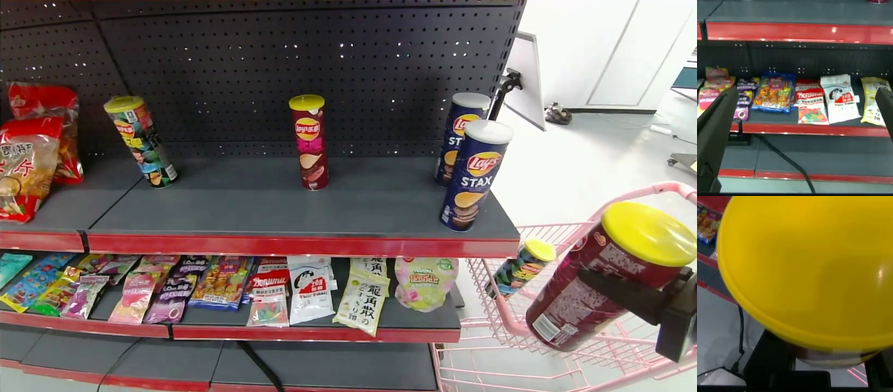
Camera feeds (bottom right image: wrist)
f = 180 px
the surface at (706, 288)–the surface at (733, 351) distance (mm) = 458
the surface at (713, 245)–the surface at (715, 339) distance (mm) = 605
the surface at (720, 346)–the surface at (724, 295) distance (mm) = 313
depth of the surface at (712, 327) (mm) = 1178
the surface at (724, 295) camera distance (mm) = 1177
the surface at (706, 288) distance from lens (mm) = 1240
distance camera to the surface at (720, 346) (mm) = 1136
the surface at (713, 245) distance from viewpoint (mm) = 839
